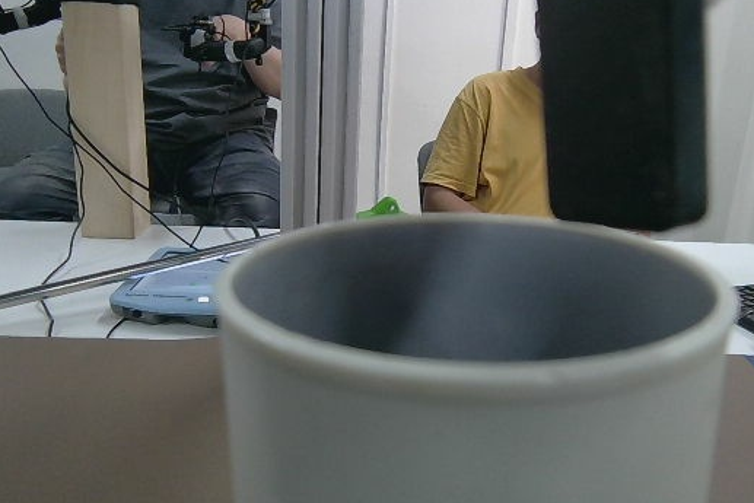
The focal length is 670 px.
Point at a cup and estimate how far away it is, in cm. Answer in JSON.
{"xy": [473, 400], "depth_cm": 8.0}
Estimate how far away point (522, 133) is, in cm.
154.8
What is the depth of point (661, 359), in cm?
9.4
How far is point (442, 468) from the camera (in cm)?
7.9
